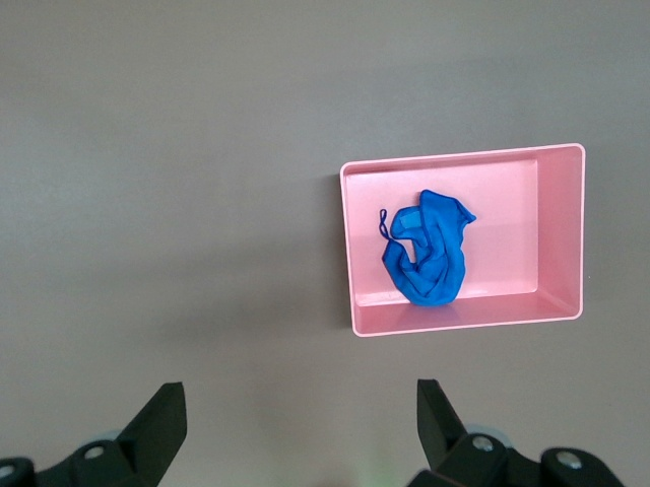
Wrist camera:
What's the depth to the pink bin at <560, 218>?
56.7 cm

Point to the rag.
<428, 250>

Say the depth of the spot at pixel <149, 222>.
63.1 cm

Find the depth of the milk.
No milk in view, so I can't say.

